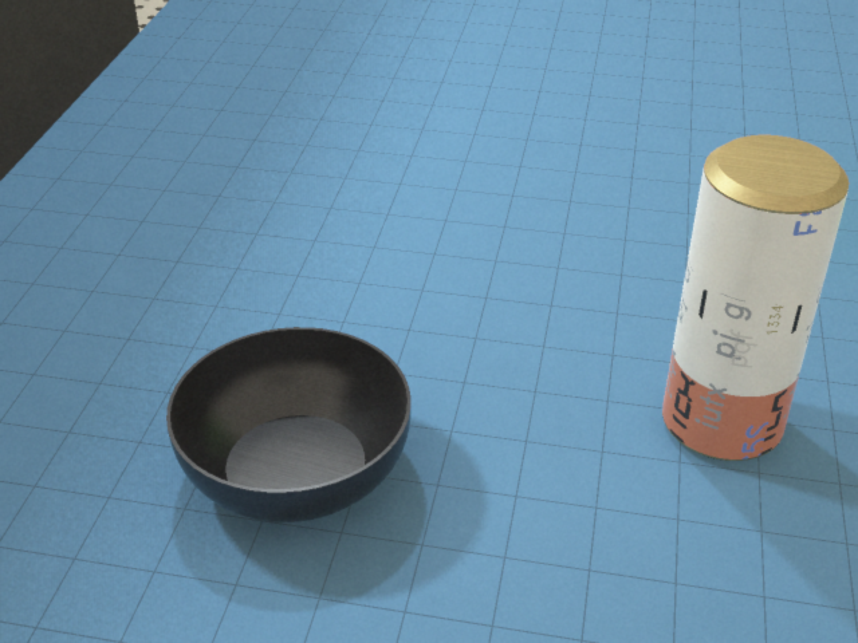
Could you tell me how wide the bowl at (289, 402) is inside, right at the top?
9.6 cm
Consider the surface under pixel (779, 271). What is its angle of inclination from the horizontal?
90 degrees
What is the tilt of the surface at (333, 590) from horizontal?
0 degrees
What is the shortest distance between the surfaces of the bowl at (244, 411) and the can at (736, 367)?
11.3 cm
